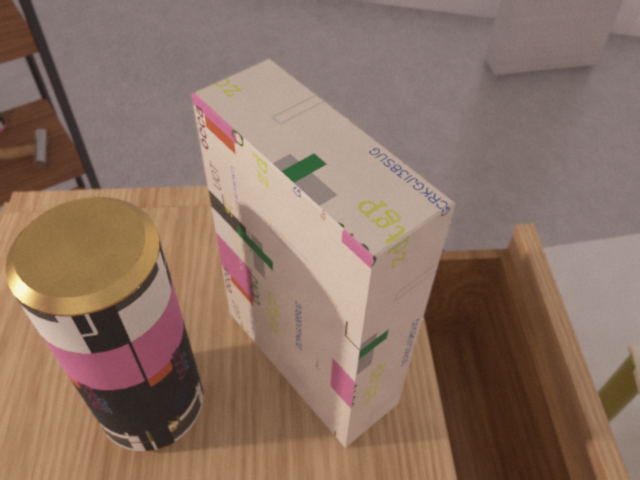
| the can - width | 51 mm |
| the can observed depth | 208 mm |
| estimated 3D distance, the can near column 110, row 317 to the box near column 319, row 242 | 76 mm |
